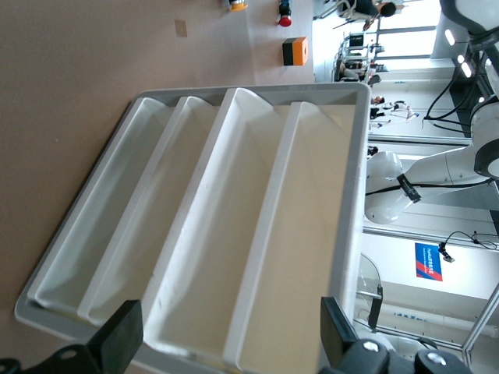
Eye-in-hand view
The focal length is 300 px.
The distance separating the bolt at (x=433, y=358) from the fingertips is 9.7 cm.
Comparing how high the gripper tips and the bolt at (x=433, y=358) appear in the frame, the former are higher.
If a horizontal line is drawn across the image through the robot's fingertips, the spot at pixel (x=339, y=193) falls above it.
